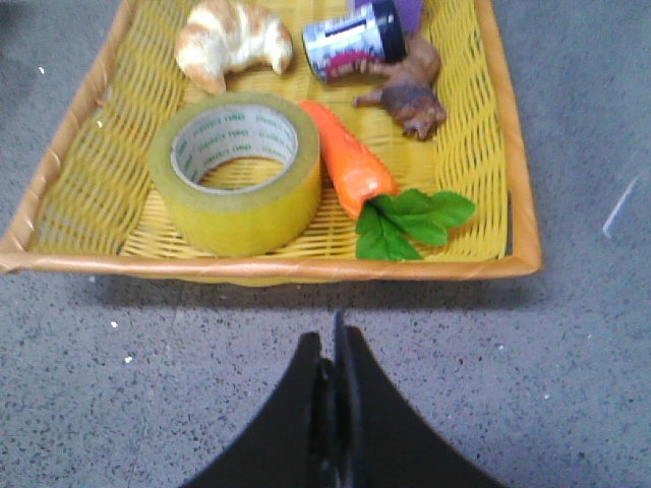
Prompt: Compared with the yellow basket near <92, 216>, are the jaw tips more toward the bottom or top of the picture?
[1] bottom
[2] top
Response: [1]

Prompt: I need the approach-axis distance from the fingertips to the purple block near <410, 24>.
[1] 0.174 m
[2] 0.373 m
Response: [2]

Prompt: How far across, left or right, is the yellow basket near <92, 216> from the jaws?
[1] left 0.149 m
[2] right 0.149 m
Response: [1]

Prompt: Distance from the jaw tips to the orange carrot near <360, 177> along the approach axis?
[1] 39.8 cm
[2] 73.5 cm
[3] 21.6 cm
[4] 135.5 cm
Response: [3]

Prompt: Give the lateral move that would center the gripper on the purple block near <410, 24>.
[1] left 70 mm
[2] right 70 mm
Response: [2]

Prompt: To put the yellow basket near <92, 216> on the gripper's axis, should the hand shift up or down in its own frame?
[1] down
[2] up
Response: [1]

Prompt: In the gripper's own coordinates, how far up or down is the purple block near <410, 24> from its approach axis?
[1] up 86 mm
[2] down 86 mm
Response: [1]

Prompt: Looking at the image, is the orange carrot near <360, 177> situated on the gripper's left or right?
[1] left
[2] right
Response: [2]

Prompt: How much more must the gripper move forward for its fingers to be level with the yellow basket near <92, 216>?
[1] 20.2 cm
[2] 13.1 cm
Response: [1]

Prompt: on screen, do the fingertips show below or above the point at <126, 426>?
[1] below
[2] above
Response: [2]

